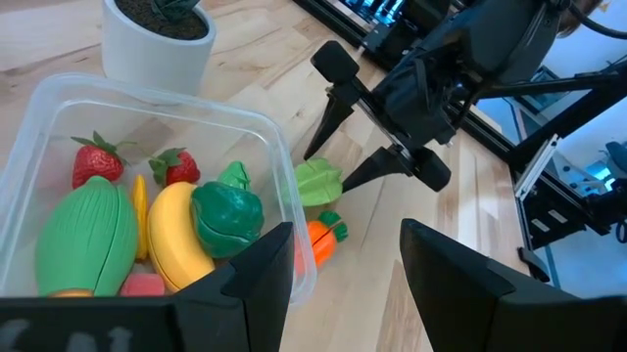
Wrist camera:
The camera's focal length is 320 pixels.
* **fingertips nearer the green pod seen at 85,249 or the container seen at 81,103:** green pod
* **forward end effector travel left to the banana seen at 181,262 (inches):** 3.1
* **remaining stroke from the jaw tips to the white pot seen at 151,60 (inches):** 7.9
* **the banana seen at 181,262 lateral side relative to the gripper:** left
* **the white pot side relative to gripper (left/right):** left
